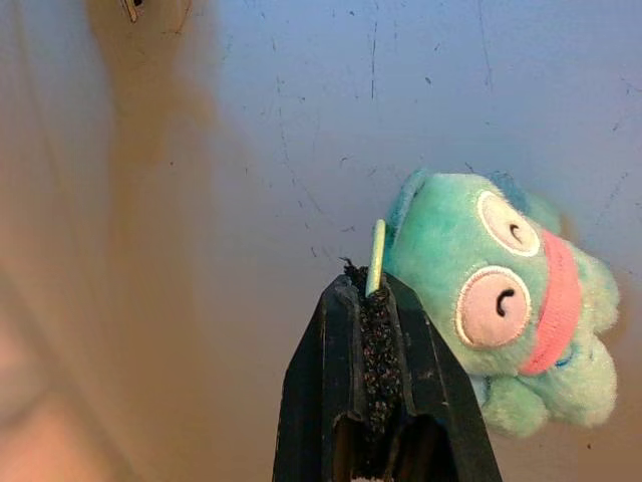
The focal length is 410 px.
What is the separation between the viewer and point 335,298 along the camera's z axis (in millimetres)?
89

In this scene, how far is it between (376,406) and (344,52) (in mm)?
156

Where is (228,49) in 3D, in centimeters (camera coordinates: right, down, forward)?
(-4.9, -9.8, 21.3)

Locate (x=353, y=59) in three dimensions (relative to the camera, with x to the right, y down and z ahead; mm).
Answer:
(14, -77, 178)

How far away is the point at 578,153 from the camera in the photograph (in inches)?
5.78

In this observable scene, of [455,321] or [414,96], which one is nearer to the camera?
[455,321]

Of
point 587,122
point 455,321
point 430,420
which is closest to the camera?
point 430,420

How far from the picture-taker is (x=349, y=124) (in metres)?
0.191

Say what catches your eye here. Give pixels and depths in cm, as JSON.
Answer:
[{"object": "teal plush toy", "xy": [502, 301], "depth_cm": 10.7}]

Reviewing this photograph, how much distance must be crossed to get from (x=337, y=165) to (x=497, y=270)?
11.1 centimetres

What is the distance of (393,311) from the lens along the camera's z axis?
8.7 centimetres

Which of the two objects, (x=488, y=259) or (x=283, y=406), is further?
(x=488, y=259)

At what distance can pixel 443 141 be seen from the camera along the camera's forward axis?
0.559ft

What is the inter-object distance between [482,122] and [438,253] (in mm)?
77

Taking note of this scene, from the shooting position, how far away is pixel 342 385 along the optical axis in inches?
2.78

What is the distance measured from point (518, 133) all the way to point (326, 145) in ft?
0.285

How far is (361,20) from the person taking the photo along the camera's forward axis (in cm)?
17.0

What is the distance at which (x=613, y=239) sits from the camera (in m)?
0.151
